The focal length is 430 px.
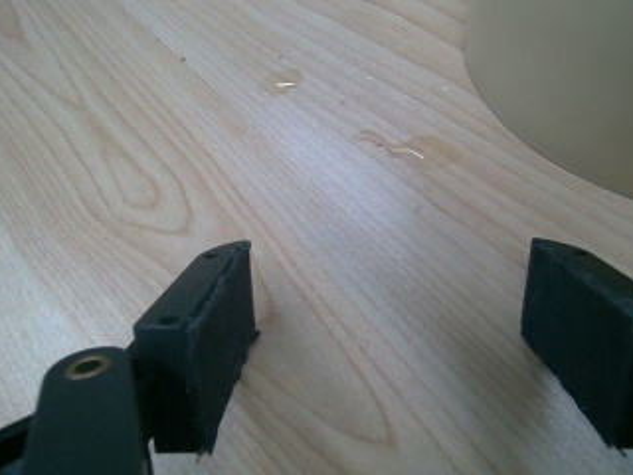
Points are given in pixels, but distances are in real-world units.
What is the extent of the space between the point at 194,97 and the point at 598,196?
13.2cm

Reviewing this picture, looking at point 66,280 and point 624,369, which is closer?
point 624,369

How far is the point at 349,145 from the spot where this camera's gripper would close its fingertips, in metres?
0.04

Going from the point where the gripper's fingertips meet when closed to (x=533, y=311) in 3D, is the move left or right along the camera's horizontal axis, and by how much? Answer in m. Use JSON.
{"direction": "right", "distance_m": 0.027}

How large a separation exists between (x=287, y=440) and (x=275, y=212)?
0.06 meters

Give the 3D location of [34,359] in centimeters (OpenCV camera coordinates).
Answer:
(-6.7, 2.9, 10.7)

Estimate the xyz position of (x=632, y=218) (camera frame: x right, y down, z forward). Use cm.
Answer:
(9.0, -0.5, 11.5)

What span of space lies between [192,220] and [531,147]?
10.5 cm

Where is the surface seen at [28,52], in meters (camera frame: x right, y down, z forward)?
(-0.107, -0.069, 0.169)

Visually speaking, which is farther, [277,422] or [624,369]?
[277,422]

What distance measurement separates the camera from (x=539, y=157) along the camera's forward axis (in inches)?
5.03

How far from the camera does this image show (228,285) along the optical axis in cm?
7.3

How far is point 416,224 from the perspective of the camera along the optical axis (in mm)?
119

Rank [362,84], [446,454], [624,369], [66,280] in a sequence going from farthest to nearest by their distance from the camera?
1. [362,84]
2. [66,280]
3. [446,454]
4. [624,369]

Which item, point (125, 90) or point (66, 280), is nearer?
point (66, 280)

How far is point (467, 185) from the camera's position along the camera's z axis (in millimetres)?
124

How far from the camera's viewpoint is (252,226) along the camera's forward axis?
12.2cm

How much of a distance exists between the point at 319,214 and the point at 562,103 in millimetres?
74

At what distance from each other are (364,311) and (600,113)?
0.08 m

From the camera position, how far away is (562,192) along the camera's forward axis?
121mm

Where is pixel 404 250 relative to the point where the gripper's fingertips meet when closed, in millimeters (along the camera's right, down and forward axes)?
(6, -3, 4)

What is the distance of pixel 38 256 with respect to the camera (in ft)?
0.40

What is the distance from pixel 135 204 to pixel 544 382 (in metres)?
0.12

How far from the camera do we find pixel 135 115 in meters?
0.15

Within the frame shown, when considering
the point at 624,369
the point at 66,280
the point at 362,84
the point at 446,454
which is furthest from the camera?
the point at 362,84

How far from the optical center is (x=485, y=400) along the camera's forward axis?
0.09 m

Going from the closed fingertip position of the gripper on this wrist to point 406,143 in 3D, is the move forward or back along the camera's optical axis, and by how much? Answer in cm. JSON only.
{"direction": "forward", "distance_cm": 2.3}
